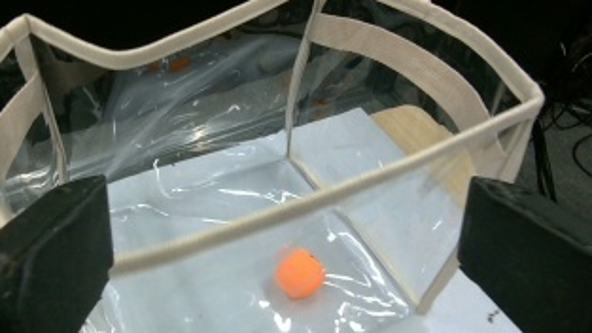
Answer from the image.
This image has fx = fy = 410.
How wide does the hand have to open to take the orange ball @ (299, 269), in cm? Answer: 3.9
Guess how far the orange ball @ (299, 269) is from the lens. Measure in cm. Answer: 36.0
